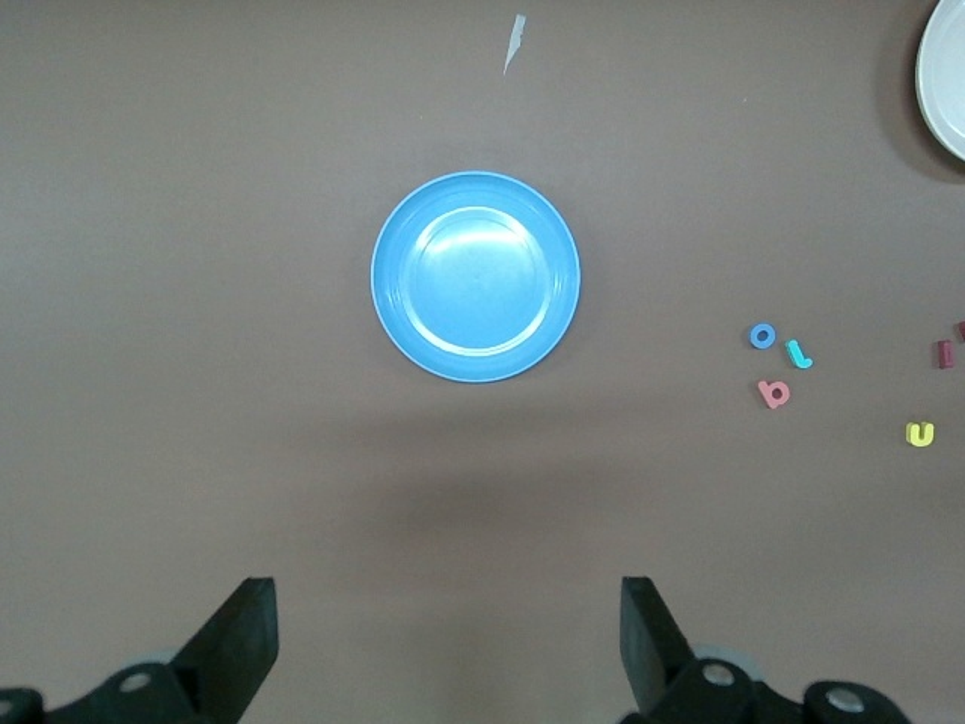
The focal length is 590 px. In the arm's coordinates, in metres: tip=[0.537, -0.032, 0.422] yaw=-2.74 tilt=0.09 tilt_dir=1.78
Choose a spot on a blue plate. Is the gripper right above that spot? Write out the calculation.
Blue plate: at (474, 260)
Where the gripper would land: (484, 355)
Offset right in the picture: about -0.008 m
Offset up in the picture: about 0.092 m
Picture right, in the arm's axes = (cos(yaw), sin(yaw)) = (cos(-2.74), sin(-2.74)) = (-0.920, -0.391)
Picture up, in the arm's axes = (-sin(yaw), cos(yaw)) = (0.391, -0.920)
Move = offset right * picture right + offset up * picture up = -0.008 * (-0.920, -0.391) + 0.092 * (0.391, -0.920) = (0.043, -0.082) m
Goal = tip + move = (0.537, -0.032) + (0.043, -0.082) = (0.580, -0.114) m
Length of the move = sqrt(0.043^2 + (-0.082)^2) = 0.093 m
Lined up (within 0.02 m)? 0.093 >= 0.02, so no
